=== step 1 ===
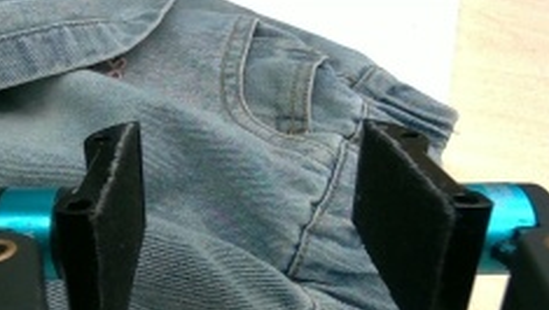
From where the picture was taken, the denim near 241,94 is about 249 mm away.
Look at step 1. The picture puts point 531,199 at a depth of 92 mm.
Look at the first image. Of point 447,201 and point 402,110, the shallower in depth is point 447,201.
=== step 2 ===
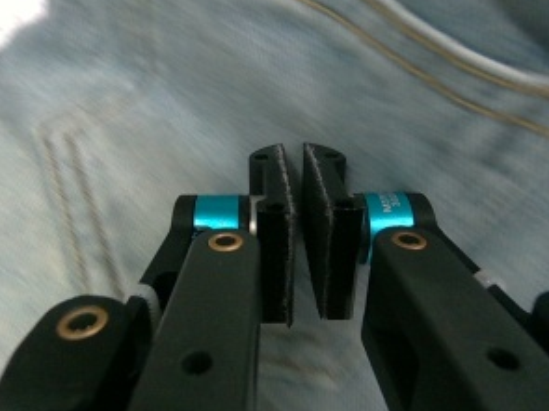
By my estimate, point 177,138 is 146 mm from the camera.
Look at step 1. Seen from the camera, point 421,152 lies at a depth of 102 mm.
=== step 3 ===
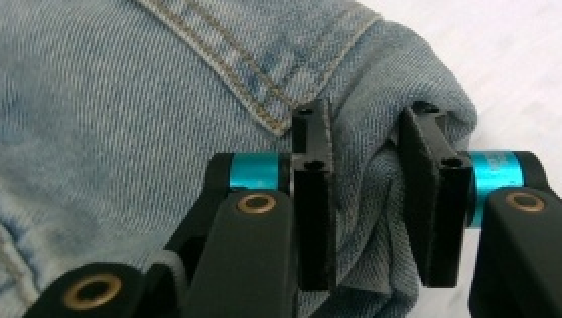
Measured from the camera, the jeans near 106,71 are 138 mm away.
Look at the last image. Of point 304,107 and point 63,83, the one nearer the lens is point 304,107.
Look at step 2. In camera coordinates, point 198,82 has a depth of 145 mm.
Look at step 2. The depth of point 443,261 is 70 mm.
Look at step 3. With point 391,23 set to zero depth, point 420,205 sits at -34 mm.
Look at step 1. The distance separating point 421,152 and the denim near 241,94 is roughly 156 mm.
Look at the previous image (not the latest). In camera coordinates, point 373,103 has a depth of 133 mm.
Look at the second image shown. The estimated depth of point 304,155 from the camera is 126 mm.
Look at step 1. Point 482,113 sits 318 mm from the camera.
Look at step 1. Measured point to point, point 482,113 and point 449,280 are 253 mm apart.
